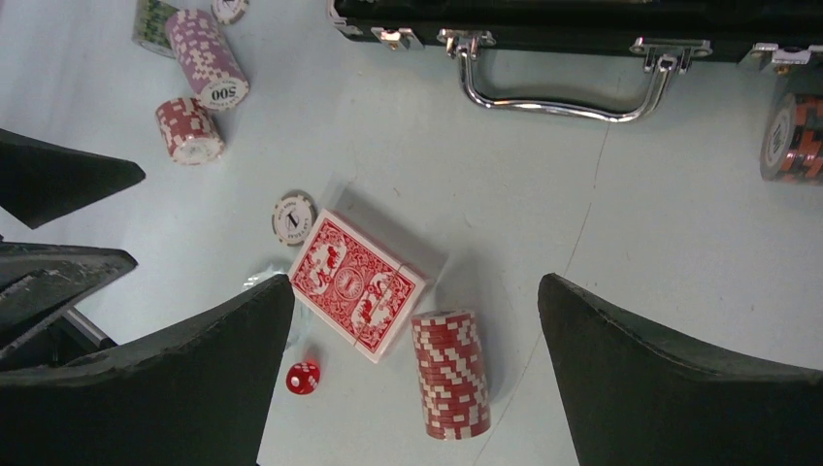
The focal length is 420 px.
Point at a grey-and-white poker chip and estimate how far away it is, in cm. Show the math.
Location: (295, 214)
Edge pixels: (283, 242), (302, 195)
Size in the image = √((302 - 283)² + (242 - 195)²) = 51 px
Physical size ≈ 3.9 cm
Depth = focal length × physical size / size in the image = 420 × 3.9 / 51 = 32.1 cm
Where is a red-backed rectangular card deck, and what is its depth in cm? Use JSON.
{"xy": [355, 283], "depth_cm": 27.7}
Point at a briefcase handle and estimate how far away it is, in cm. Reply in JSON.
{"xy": [670, 53], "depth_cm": 19.8}
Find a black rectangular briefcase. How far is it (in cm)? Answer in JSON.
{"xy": [761, 34], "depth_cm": 18.1}
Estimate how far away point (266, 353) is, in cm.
12.4
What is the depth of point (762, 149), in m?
0.209
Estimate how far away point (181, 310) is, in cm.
36.3
